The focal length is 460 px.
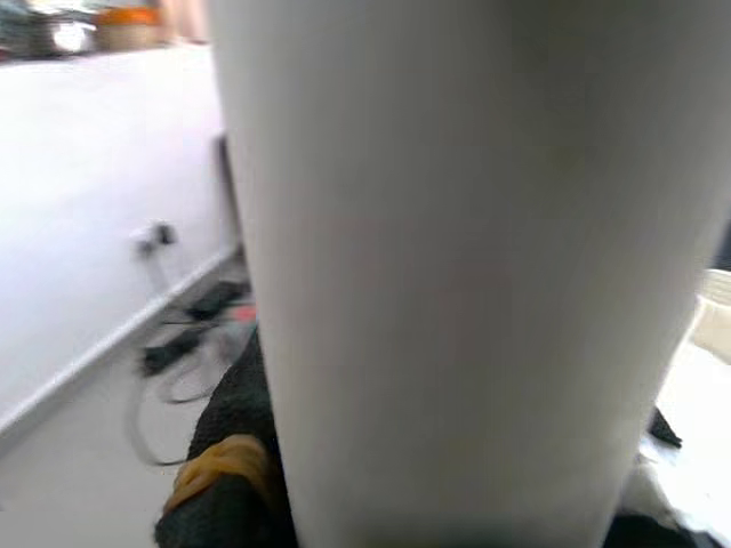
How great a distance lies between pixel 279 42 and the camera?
1.66 inches

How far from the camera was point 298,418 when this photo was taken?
64mm

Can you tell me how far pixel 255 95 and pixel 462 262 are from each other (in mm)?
28

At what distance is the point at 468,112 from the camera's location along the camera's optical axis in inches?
1.57

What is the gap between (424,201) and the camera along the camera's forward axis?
45 mm

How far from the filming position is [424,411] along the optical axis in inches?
2.17

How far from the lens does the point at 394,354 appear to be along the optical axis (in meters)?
0.052

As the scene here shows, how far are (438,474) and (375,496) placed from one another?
1.0 cm

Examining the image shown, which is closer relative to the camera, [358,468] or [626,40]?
[626,40]

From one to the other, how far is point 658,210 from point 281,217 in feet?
0.128

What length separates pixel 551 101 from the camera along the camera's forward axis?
4.0 centimetres

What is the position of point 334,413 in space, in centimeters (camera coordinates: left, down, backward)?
(0.4, 1.9, -5.9)

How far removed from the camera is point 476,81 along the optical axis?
0.038m

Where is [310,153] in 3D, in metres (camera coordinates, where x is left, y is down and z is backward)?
(0.006, -0.011, -0.046)

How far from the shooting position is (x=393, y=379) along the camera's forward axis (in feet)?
0.176

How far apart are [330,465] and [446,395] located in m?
0.021

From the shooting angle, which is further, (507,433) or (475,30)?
(507,433)

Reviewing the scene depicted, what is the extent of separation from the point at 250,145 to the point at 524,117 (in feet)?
0.097

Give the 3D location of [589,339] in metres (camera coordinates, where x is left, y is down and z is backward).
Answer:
(-0.025, 0.008, -0.050)
